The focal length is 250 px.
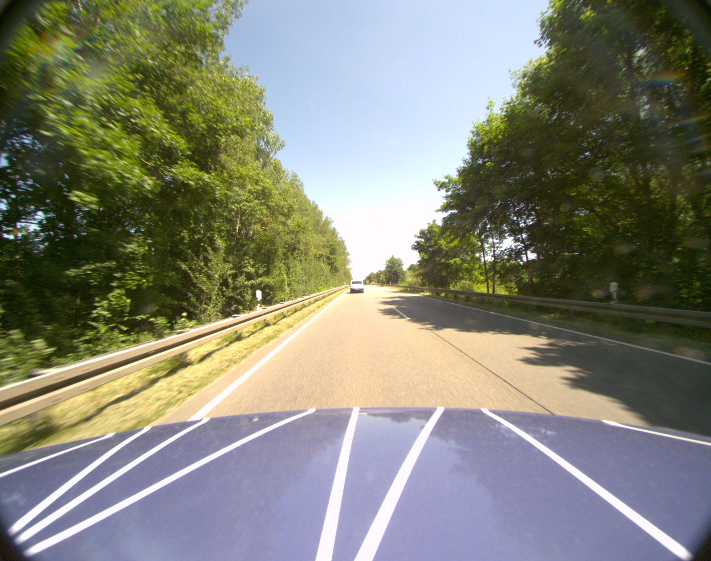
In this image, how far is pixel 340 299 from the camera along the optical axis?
22511 millimetres

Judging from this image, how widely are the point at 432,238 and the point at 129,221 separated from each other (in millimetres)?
28038

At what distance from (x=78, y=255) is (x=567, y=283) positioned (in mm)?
18161

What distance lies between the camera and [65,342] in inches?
206

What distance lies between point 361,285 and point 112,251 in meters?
28.8

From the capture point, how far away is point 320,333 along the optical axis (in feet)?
26.2

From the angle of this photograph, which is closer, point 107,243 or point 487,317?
point 107,243

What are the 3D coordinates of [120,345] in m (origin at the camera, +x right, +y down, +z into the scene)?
(-6.33, 1.66, 6.68)

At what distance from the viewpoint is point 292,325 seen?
9.30 m

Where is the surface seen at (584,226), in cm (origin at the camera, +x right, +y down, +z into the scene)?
(1272, -315, 1393)

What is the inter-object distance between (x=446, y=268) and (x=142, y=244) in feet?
87.4

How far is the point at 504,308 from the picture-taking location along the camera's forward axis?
1221 centimetres

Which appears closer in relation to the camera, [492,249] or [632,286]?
[632,286]

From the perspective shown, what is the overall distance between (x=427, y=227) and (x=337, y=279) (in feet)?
89.8

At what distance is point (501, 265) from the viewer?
18.0 meters

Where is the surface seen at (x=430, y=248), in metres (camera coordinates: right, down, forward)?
(10.03, -4.76, 34.18)

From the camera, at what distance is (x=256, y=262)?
50.0ft

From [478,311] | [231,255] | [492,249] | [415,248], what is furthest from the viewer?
[415,248]

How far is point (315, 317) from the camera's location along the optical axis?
38.2ft

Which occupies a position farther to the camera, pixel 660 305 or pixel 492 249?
pixel 492 249

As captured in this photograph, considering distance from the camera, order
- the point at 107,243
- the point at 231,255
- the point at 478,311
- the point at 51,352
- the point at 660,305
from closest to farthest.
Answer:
the point at 51,352
the point at 107,243
the point at 660,305
the point at 478,311
the point at 231,255

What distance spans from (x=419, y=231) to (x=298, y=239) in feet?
57.0

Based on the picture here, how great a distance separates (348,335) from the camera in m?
7.69
